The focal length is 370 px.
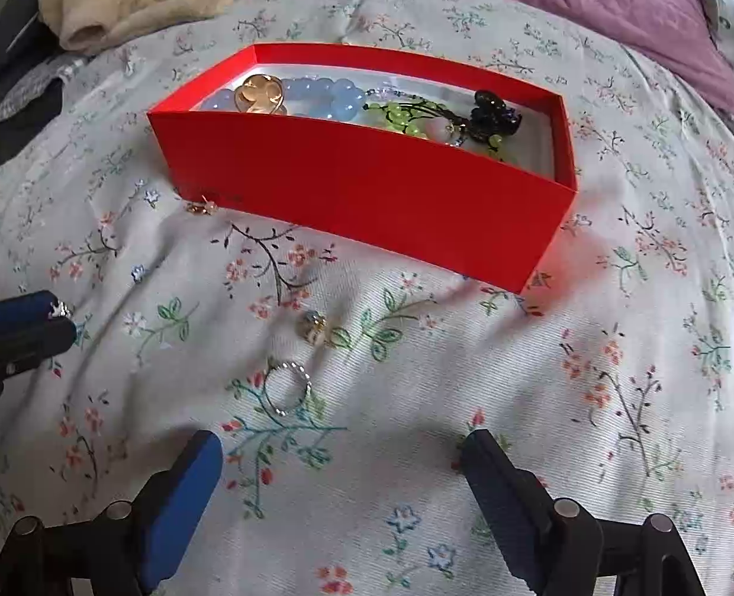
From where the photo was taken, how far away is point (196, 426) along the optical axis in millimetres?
111

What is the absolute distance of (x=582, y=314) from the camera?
0.131 meters

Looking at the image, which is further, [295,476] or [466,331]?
[466,331]

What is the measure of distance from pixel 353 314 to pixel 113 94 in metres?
0.449

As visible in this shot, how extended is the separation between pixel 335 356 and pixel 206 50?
15.50 inches

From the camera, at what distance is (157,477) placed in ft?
0.247

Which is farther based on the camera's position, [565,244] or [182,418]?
[565,244]

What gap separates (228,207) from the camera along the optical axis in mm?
169

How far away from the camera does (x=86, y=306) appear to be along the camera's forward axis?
0.451ft

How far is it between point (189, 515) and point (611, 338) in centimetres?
16.2

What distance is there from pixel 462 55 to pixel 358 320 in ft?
0.935

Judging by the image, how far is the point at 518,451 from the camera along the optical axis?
0.108 metres

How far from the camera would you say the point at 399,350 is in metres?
0.130

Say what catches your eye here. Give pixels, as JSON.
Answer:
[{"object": "silver ring", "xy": [287, 387]}]

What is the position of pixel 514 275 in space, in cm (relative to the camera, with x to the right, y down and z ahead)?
(5.8, -1.0, 13.6)

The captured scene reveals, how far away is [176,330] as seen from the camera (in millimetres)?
134

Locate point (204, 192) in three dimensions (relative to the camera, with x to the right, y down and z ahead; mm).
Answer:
(-81, -56, 166)
